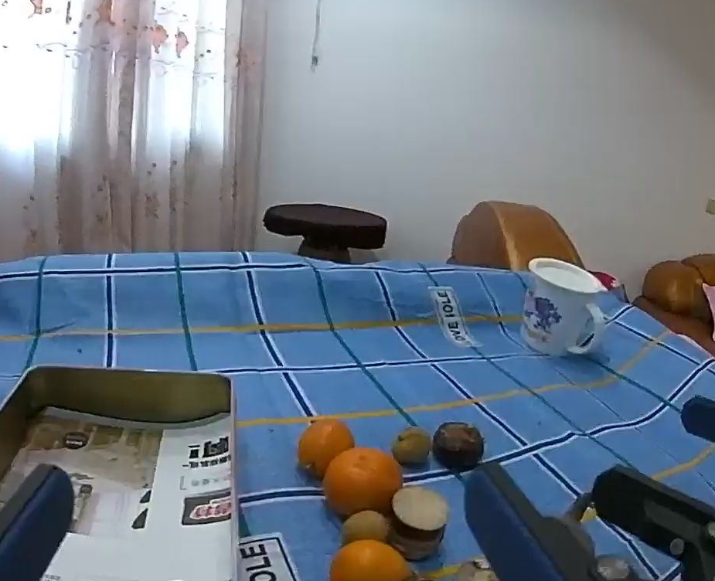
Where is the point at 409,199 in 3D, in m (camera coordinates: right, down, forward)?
(0.307, -0.522, 2.687)

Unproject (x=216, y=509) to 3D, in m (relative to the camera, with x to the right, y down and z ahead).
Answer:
(-0.077, 0.125, 0.240)

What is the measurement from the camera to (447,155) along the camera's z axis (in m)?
2.592

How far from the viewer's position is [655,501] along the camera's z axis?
111mm

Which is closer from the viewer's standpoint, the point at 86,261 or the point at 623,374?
the point at 86,261

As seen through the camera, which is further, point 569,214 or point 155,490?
point 569,214

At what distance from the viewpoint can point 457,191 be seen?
2639 mm

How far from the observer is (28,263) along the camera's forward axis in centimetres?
43.6

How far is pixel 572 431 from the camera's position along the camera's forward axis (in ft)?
1.246

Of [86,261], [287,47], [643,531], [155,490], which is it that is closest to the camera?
[643,531]

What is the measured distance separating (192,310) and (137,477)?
243mm

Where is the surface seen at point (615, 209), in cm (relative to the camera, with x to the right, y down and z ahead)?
(158.3, -50.8, 253.5)

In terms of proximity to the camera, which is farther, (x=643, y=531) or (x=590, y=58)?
(x=590, y=58)

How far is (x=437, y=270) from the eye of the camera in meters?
0.616

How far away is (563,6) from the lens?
2.234m

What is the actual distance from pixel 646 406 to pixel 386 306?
0.328 metres

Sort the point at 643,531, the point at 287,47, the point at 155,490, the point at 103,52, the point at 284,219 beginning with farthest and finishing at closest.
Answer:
the point at 287,47 → the point at 284,219 → the point at 103,52 → the point at 155,490 → the point at 643,531

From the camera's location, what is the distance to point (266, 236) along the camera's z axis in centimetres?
265.4

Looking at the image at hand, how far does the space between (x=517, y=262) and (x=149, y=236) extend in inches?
54.10

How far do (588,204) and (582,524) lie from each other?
268.4cm

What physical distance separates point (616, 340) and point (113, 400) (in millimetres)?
577

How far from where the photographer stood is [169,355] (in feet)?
1.349

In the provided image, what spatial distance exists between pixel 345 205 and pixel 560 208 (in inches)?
50.37
